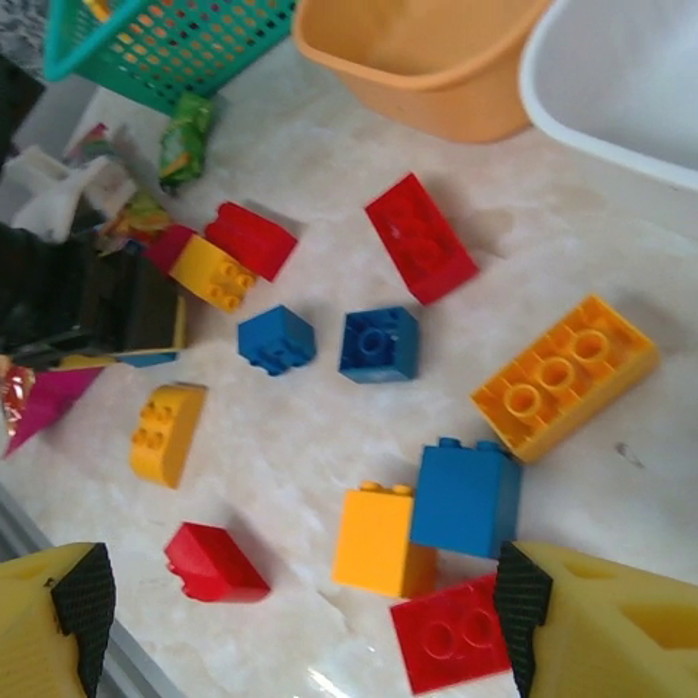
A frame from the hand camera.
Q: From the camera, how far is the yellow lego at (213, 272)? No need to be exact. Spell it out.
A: Fourteen inches.
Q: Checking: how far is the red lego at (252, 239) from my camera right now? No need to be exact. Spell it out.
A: Fourteen inches.
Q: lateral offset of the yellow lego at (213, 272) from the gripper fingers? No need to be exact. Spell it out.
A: Two inches left.
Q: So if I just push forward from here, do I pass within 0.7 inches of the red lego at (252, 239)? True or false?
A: False.
